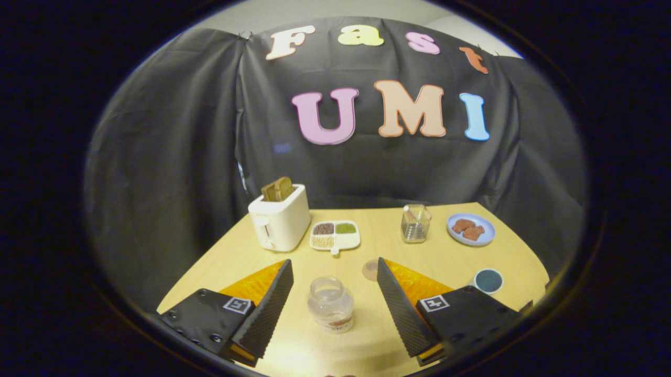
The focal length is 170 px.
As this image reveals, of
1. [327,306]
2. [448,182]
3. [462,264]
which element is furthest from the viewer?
[448,182]

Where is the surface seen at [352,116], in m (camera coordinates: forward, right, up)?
(0.635, 0.046, 0.370)

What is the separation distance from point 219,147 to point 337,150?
54.0cm

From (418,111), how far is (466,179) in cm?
45.7

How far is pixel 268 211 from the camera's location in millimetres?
395

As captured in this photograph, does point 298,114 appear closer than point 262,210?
No

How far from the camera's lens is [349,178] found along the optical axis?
0.753 meters

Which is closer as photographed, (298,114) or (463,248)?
(463,248)

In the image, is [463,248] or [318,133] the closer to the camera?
[463,248]

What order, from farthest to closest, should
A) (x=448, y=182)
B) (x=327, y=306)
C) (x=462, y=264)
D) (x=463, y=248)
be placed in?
(x=448, y=182) > (x=463, y=248) > (x=462, y=264) > (x=327, y=306)

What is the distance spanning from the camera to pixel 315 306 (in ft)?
0.501

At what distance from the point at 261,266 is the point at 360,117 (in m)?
0.700

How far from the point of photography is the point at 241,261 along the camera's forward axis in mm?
400

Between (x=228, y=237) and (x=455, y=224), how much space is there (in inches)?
31.70

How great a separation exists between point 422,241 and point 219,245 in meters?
0.658

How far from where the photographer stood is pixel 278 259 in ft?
1.368

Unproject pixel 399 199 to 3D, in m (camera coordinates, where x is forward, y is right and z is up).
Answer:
(0.781, 0.277, -0.021)

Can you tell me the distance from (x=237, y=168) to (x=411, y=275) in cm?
86.3

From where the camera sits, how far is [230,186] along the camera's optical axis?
69.5 cm

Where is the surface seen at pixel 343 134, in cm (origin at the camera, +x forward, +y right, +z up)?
(67.1, 1.2, 29.0)

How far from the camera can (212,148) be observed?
57.4 cm

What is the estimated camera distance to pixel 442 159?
0.686 meters

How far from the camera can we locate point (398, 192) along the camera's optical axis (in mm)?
767
